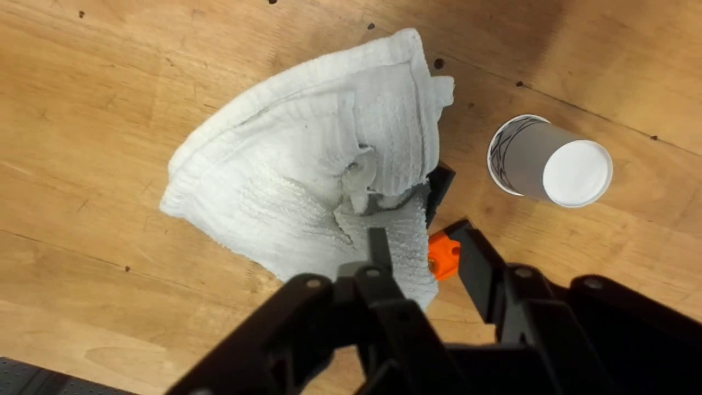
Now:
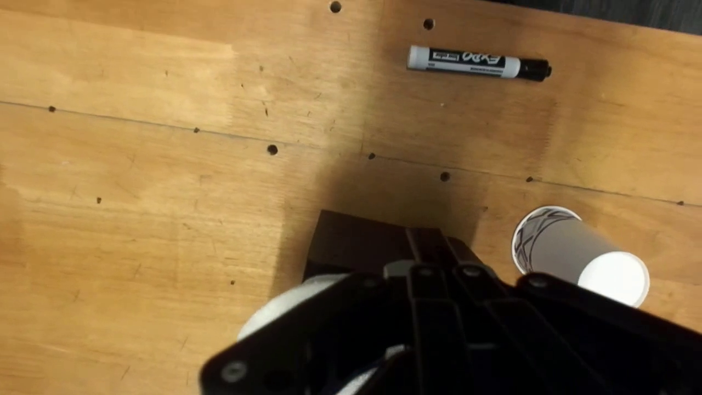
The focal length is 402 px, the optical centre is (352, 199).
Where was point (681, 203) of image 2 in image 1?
[655, 137]
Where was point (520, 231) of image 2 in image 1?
[499, 134]
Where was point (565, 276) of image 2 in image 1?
[535, 163]
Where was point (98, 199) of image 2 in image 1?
[81, 13]
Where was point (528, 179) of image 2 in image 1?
[519, 83]
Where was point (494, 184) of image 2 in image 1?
[485, 81]
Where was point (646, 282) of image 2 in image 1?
[607, 178]
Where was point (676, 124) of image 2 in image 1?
[669, 56]
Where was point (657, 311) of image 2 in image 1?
[608, 241]
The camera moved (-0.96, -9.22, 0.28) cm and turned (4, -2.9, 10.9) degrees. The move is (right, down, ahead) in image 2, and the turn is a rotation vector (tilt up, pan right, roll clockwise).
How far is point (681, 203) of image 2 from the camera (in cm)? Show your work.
Same point in image 1: (655, 137)
Lens distortion: small
With the camera's turn undone = (655, 137) rotated by (-4, 2.9, -10.9) degrees = (668, 104)
Shift in y = 104 - 203 = -99 px
Pixels from centre = 104 - 199 = -95 px
Depth = (focal length × move down - pixels from centre × move ahead) / shift = (402 × (-9.22) - (-95) × 0.28) / (-99) = (-3706.44 - (-26.6)) / (-99) = -3679.84 / (-99) = 37.2 cm
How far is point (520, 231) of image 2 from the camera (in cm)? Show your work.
Same point in image 1: (499, 134)
Lens distortion: small
With the camera's turn undone = (499, 134) rotated by (-4, 2.9, -10.9) degrees = (508, 133)
Shift in y = 133 - 231 = -98 px
Pixels from centre = 133 - 199 = -66 px
Depth = (focal length × move down - pixels from centre × move ahead) / shift = (402 × (-9.22) - (-66) × 0.28) / (-98) = (-3706.44 - (-18.48)) / (-98) = -3687.96 / (-98) = 37.6 cm
